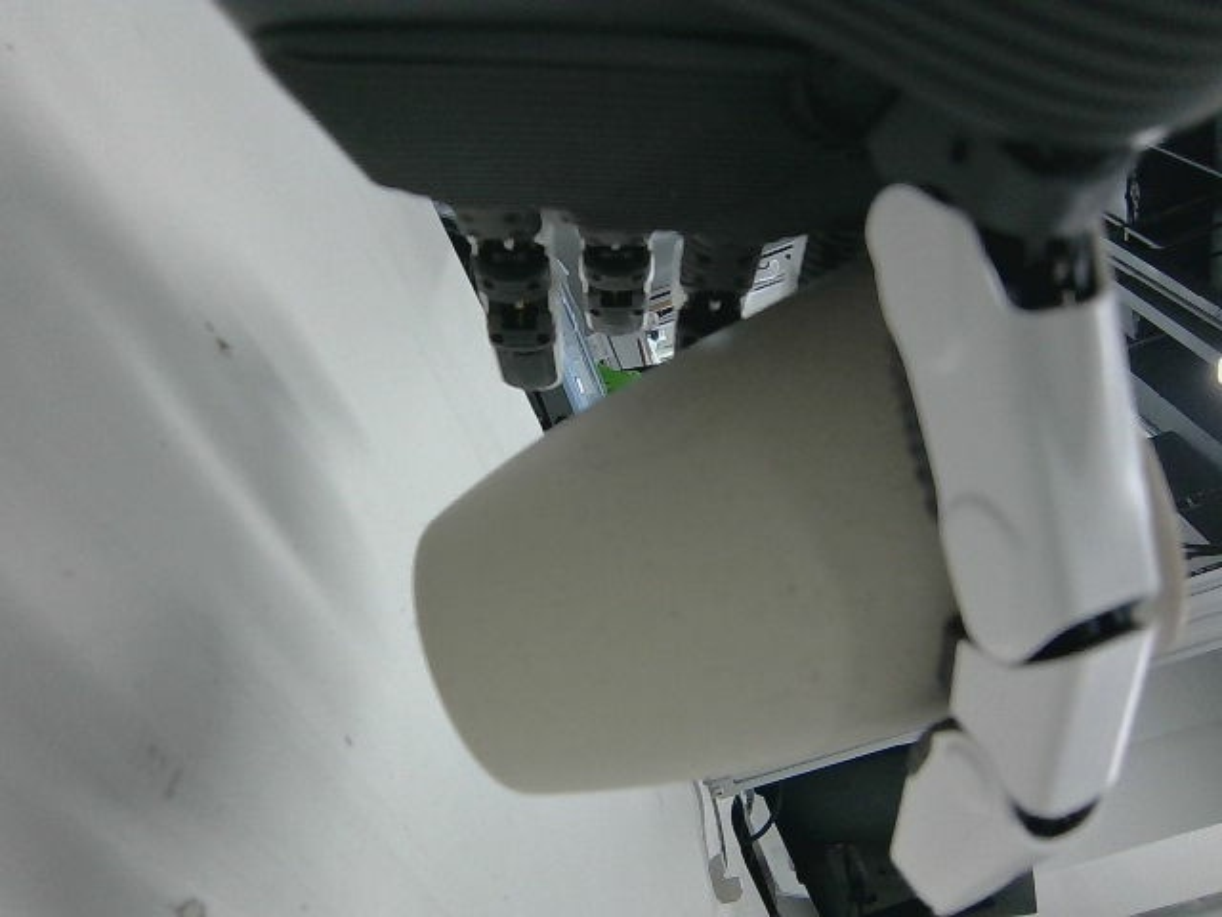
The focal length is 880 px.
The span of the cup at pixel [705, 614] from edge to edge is 7.1 cm.
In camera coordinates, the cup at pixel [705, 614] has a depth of 11.0 cm.
